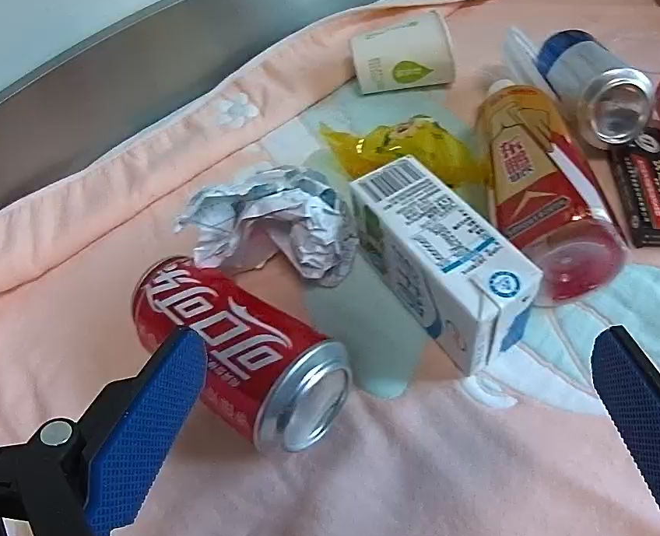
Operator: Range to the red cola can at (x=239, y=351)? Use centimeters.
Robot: 20.5cm
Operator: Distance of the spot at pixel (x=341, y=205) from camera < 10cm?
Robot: Nope
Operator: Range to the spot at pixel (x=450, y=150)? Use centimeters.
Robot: 29.3cm
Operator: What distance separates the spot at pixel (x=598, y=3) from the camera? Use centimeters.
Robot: 46.8cm
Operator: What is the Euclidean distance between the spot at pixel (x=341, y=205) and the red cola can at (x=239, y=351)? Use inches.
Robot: 3.9in
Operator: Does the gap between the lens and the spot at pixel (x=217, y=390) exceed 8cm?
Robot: Yep
